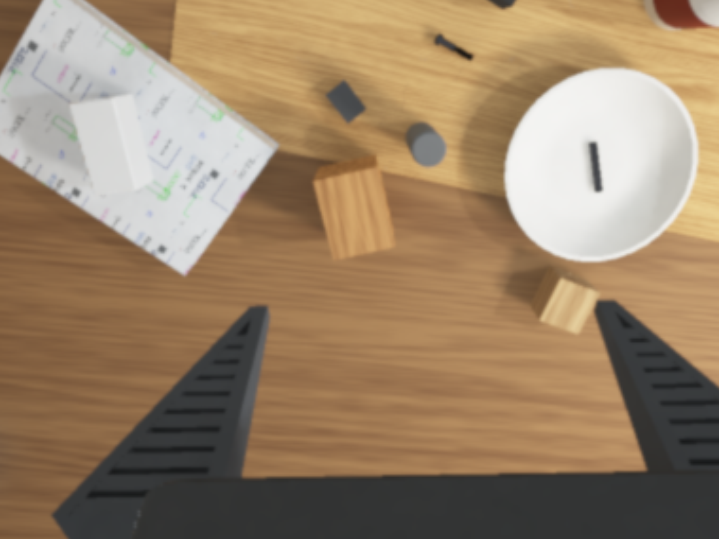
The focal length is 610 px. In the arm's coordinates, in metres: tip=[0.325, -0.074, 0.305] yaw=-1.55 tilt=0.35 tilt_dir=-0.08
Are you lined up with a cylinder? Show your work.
Cylinder: at (424, 144)
Spot straight below the gripper: (386, 136)
Gap right in the image ≈ 0.025 m
Gap up in the image ≈ 0.002 m
Image right, in the arm's axes = (cos(yaw), sin(yaw)) = (cos(-1.55), sin(-1.55)) = (0.021, -1.000)
Image up, in the arm's axes = (-sin(yaw), cos(yaw)) = (1.000, 0.021)
Move = gap right · image right + gap up · image up = 0.025 · (0.021, -1.000) + 0.002 · (1.000, 0.021) = (0.003, -0.025) m
New position = tip + move = (0.325, -0.074) + (0.003, -0.025) = (0.328, -0.099) m
Distance to move = √(0.003² + (-0.025)²) = 0.025 m
Lined up (within 0.02 m)? 0.025 ≥ 0.02, so no
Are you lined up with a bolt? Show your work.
Bolt: at (453, 48)
Spot straight below the gripper: (386, 136)
Gap right in the image ≈ 0.052 m
Gap up in the image ≈ 0.068 m
Image right, in the arm's axes = (cos(yaw), sin(yaw)) = (cos(-1.55), sin(-1.55)) = (0.021, -1.000)
Image up, in the arm's axes = (-sin(yaw), cos(yaw)) = (1.000, 0.021)
Move = gap right · image right + gap up · image up = 0.052 · (0.021, -1.000) + 0.068 · (1.000, 0.021) = (0.069, -0.051) m
New position = tip + move = (0.325, -0.074) + (0.069, -0.051) = (0.394, -0.125) m
Distance to move = √(0.069² + (-0.051)²) = 0.086 m
Lined up (within 0.02 m)? 0.086 ≥ 0.02, so no
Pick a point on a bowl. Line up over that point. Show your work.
Bowl: at (629, 163)
Spot straight below the gripper: (386, 136)
Gap right in the image ≈ 0.202 m
Gap up in the image ≈ -0.027 m
Image right, in the arm's axes = (cos(yaw), sin(yaw)) = (cos(-1.55), sin(-1.55)) = (0.021, -1.000)
Image up, in the arm's axes = (-sin(yaw), cos(yaw)) = (1.000, 0.021)
Move = gap right · image right + gap up · image up = 0.202 · (0.021, -1.000) + (-0.027) · (1.000, 0.021) = (-0.023, -0.203) m
New position = tip + move = (0.325, -0.074) + (-0.023, -0.203) = (0.302, -0.277) m
Distance to move = √((-0.023)² + (-0.203)²) = 0.204 m
Already lined up (within 0.02 m)? 0.204 ≥ 0.02, so no
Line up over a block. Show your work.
Block: at (347, 101)
Spot straight below the gripper: (386, 136)
Gap right in the image ≈ -0.030 m
Gap up in the image ≈ 0.030 m
Image right, in the arm's axes = (cos(yaw), sin(yaw)) = (cos(-1.55), sin(-1.55)) = (0.021, -1.000)
Image up, in the arm's axes = (-sin(yaw), cos(yaw)) = (1.000, 0.021)
Move = gap right · image right + gap up · image up = -0.030 · (0.021, -1.000) + 0.030 · (1.000, 0.021) = (0.029, 0.031) m
New position = tip + move = (0.325, -0.074) + (0.029, 0.031) = (0.354, -0.043) m
Distance to move = √(0.029² + 0.031²) = 0.042 m
Already lined up (within 0.02 m)? 0.042 ≥ 0.02, so no
